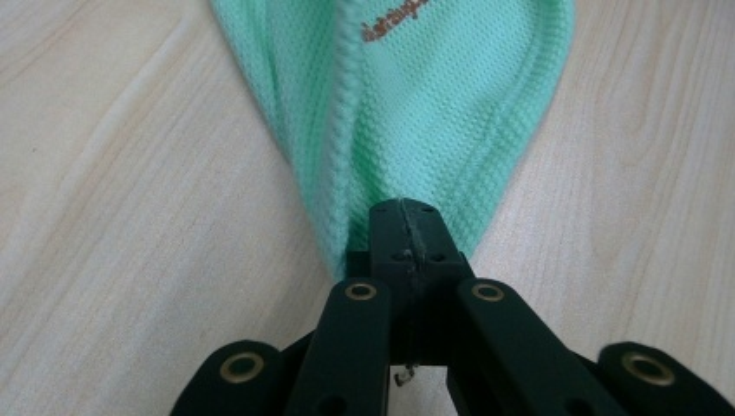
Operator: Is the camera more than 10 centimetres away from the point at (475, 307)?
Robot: no
